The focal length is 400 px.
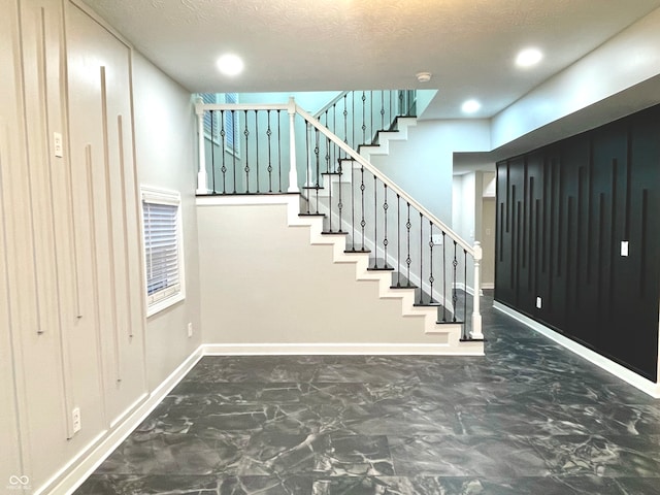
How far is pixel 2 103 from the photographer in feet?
5.71

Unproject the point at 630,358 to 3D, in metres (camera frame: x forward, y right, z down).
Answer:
(3.45, 2.62, 0.97)

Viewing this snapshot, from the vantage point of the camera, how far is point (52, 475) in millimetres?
2002

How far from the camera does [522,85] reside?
151 inches

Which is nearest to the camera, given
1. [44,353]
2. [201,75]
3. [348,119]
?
[44,353]

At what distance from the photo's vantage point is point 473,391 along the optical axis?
3.31 meters

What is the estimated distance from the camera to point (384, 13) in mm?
2449

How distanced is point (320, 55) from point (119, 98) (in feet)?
4.88

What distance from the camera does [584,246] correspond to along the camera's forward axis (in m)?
4.15

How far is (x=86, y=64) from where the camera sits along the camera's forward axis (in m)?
2.34

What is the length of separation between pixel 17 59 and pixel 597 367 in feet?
16.2

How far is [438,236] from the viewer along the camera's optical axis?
5332 millimetres

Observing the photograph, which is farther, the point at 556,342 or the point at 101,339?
the point at 556,342

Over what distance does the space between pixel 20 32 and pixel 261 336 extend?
3250 millimetres

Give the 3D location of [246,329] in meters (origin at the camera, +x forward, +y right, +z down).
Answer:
(4.33, -0.91, 0.90)

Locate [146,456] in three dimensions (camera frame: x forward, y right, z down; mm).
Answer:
(2434, -1125, 1284)

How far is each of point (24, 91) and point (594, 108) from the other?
392 cm

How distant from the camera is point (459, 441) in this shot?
2.56 meters

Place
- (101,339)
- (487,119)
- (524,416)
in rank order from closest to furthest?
(101,339) < (524,416) < (487,119)

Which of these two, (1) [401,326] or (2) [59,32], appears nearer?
(2) [59,32]

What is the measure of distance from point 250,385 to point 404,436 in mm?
1471

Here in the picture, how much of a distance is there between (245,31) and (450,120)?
3316 millimetres
